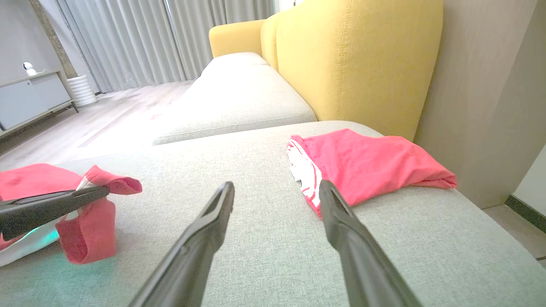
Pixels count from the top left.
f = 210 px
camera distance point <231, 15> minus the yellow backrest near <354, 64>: 251.6 cm.
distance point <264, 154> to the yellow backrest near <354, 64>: 37.3 cm.
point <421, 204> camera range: 26.6 cm.
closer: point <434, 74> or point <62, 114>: Point <434, 74>.
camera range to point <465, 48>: 49.2 cm.
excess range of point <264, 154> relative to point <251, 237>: 14.3 cm.
